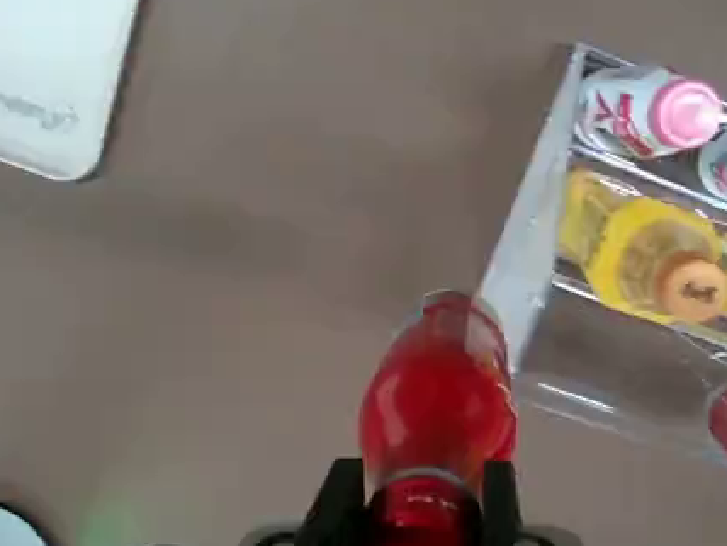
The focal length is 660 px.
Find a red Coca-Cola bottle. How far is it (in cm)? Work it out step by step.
Position in the image: (435, 419)
Endpoints: (363, 456), (508, 458)
Apparent size = sqrt((508 - 363)^2 + (458 - 456)^2) = 145 px
Real size ≈ 4.1 cm
Depth = focal length * real size / apparent size = 660 * 4.1 / 145 = 18.7 cm
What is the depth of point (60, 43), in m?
0.54
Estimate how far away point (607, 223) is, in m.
0.34
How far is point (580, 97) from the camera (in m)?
0.52
